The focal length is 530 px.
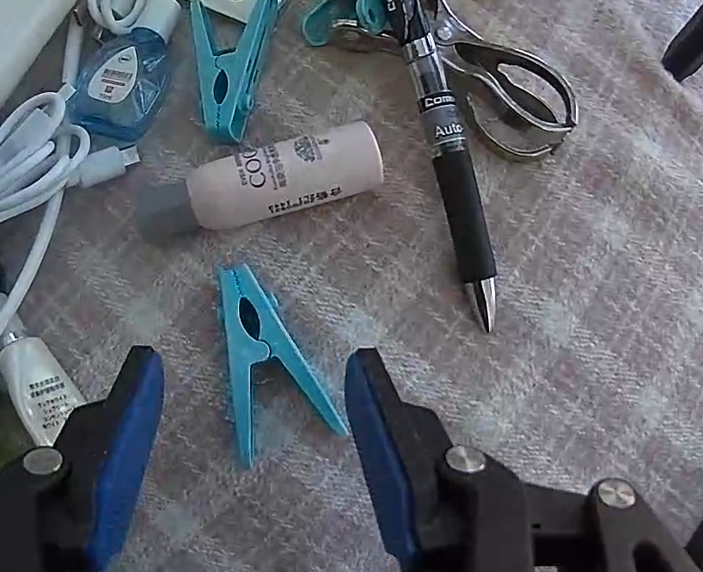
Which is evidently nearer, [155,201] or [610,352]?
[155,201]

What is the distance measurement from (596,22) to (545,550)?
0.648 ft

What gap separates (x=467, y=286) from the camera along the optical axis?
0.155 metres

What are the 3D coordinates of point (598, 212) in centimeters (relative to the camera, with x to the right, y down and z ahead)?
(8.7, -2.2, 16.9)

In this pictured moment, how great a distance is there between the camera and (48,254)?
0.148 metres

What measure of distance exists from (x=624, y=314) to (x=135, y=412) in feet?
0.496

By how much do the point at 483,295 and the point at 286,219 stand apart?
63mm

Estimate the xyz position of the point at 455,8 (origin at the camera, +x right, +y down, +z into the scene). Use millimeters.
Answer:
(43, -102, 178)

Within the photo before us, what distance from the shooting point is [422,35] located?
145 millimetres

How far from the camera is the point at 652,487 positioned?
15.4 centimetres

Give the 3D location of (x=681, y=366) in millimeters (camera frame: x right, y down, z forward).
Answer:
(119, 32, 162)

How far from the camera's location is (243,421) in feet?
0.453

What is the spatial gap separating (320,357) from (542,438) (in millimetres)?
74

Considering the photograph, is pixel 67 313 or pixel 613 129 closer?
pixel 67 313

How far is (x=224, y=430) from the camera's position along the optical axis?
0.145 m

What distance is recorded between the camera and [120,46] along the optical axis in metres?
0.148

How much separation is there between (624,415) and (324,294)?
10.8 cm

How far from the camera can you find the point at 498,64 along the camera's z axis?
0.524ft

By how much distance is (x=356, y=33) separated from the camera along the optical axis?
0.531 feet

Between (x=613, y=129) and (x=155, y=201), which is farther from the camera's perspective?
(x=613, y=129)

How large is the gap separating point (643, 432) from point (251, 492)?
0.128 metres
